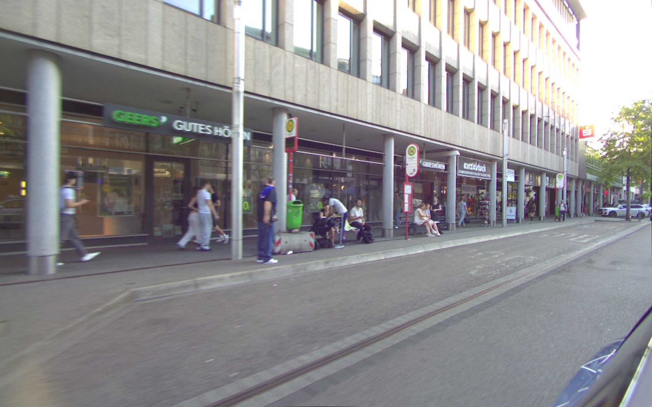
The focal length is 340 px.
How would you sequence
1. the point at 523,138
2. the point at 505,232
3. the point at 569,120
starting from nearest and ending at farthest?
the point at 505,232, the point at 523,138, the point at 569,120

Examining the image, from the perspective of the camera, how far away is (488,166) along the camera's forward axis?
19.1 m

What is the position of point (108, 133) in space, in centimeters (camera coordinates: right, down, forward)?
(-674, -203, 1069)

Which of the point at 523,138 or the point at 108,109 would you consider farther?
the point at 523,138

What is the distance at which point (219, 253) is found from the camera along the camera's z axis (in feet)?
27.5

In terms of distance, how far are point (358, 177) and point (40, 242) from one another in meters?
15.8

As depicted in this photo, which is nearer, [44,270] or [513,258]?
[44,270]

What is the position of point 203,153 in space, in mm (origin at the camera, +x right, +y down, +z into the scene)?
(-4544, -1703, 12938)

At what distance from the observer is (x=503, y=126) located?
765 inches

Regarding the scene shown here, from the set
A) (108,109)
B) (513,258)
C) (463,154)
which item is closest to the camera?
(108,109)

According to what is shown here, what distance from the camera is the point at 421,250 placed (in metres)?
10.0

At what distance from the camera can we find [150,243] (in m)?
9.95

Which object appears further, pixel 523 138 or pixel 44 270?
pixel 523 138

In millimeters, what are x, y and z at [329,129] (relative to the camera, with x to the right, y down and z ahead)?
(281, -2504, 12459)

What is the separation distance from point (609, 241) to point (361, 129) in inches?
425

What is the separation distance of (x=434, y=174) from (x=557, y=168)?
1152cm

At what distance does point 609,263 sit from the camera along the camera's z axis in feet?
27.5

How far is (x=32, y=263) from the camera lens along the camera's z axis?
19.3 feet

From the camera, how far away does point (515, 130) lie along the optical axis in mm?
21928

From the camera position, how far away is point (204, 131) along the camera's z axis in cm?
786

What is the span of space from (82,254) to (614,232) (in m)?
22.8

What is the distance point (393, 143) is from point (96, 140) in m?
11.4

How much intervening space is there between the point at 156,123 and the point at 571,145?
35.7 metres
